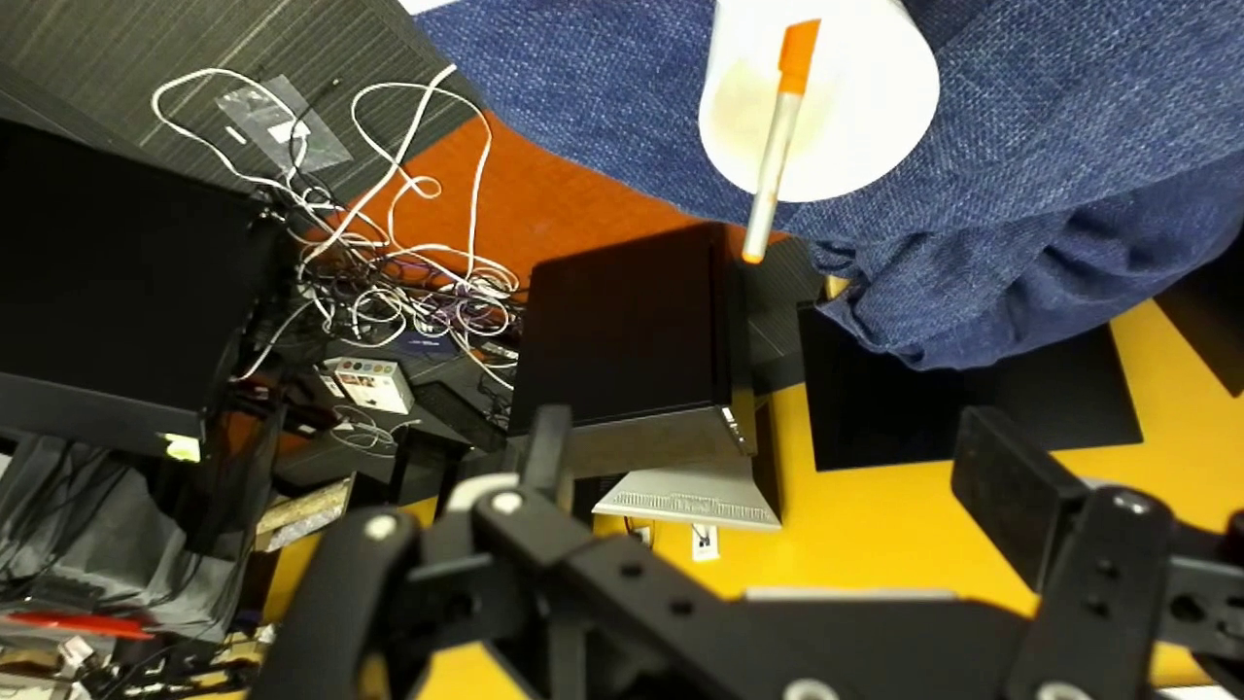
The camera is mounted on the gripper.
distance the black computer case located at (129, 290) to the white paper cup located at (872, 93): 1421mm
